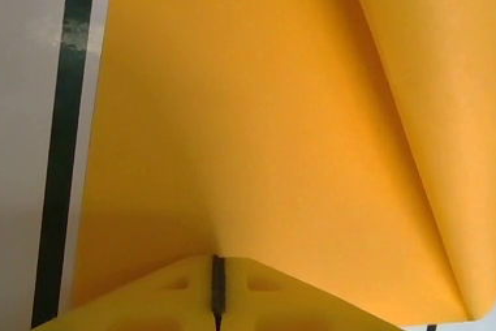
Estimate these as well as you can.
the paper at pixel (292, 39) left-right offset from the gripper axis: Right 1.3 centimetres.
axial distance tip to the paper at pixel (292, 39): 2.2 centimetres.
Image vertical correction to aim the gripper at the paper at pixel (292, 39): Up.
